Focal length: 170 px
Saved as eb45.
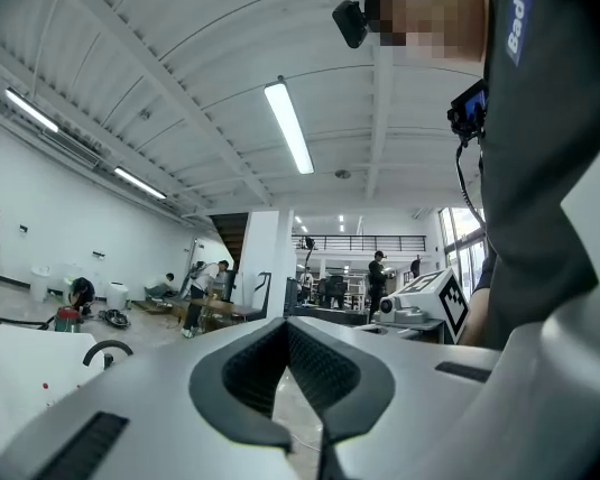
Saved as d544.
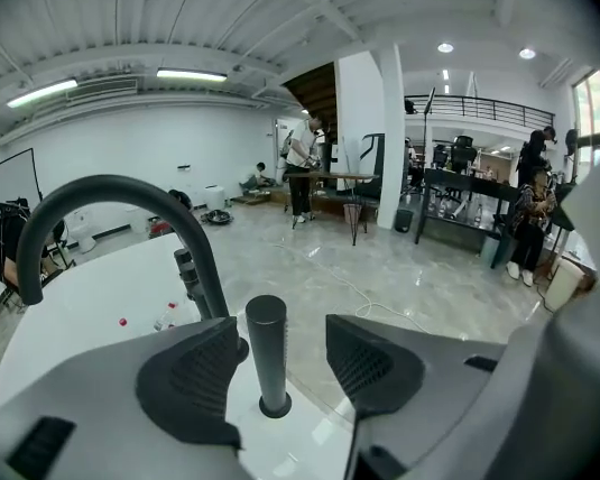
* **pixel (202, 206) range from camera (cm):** 383
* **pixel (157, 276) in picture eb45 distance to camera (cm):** 390
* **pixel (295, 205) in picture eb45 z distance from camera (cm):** 334
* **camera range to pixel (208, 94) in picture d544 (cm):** 278
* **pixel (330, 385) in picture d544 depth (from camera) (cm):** 64
